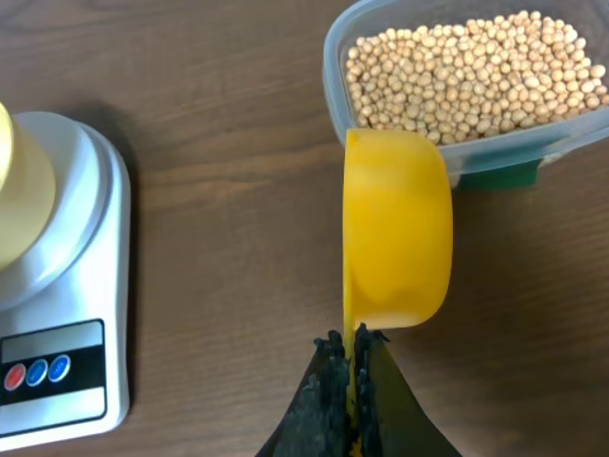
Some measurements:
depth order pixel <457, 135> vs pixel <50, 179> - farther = pixel <50, 179>
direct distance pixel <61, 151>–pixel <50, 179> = 2.8 centimeters
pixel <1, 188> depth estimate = 22.6 centimeters
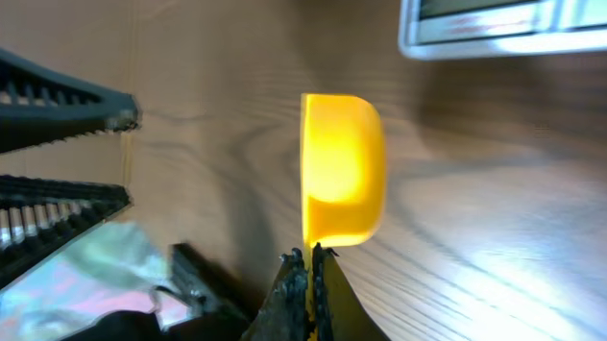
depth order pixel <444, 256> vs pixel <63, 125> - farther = pixel <444, 256>
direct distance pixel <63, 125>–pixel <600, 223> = 22.3 centimeters
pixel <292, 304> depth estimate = 7.0 centimeters
